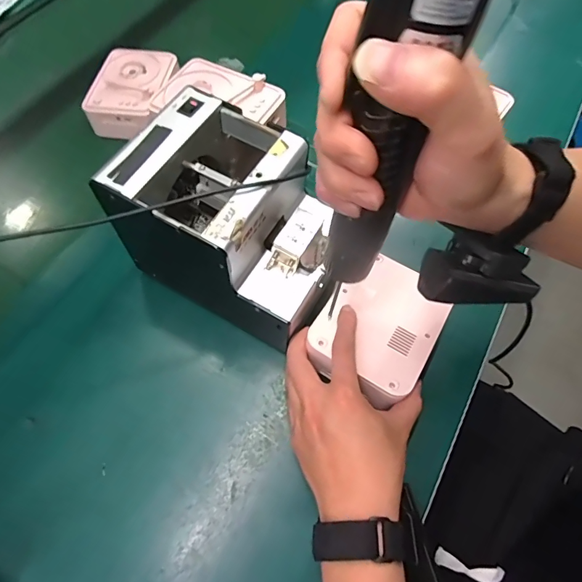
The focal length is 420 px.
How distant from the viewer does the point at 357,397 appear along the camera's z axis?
316 millimetres

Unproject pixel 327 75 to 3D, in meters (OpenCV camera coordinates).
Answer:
(0.016, -0.093, 0.181)

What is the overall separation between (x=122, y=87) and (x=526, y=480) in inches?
25.62

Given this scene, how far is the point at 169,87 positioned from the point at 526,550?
58.7 cm

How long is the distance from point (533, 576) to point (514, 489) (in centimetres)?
7.3

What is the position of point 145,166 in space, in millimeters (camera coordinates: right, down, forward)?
(-112, -97, 324)

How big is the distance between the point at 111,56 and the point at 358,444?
22.91 inches

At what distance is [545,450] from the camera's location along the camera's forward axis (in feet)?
1.495

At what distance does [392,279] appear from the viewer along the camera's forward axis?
398mm

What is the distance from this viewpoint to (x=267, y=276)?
0.360 metres

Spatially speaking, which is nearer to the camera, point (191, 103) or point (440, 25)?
point (440, 25)

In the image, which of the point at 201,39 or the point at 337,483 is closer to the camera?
the point at 337,483

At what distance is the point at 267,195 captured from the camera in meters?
0.320

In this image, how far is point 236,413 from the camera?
0.388m

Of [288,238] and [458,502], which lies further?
[458,502]

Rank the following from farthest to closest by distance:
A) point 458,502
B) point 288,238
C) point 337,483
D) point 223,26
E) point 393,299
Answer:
point 223,26, point 458,502, point 393,299, point 288,238, point 337,483

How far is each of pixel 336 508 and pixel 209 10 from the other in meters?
0.740

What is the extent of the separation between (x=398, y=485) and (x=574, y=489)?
0.248 m

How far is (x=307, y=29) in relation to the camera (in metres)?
0.696

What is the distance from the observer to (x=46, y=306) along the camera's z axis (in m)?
0.440

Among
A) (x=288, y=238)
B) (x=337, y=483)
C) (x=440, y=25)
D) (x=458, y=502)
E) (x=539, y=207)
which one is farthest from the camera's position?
(x=458, y=502)

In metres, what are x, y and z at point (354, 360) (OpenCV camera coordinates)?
(0.051, 0.056, 0.336)

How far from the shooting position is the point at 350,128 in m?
0.191
